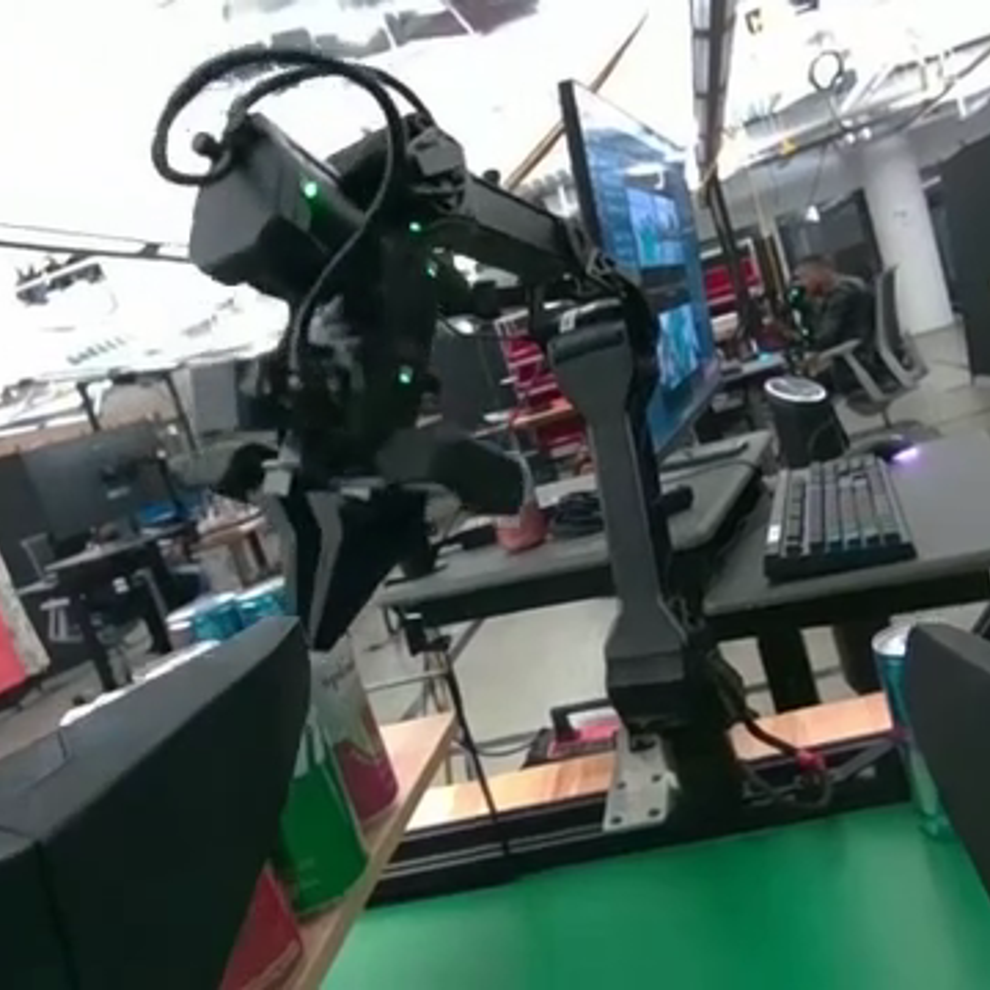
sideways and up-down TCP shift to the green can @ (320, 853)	117 millimetres left and 266 millimetres down
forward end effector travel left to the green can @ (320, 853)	266 millimetres
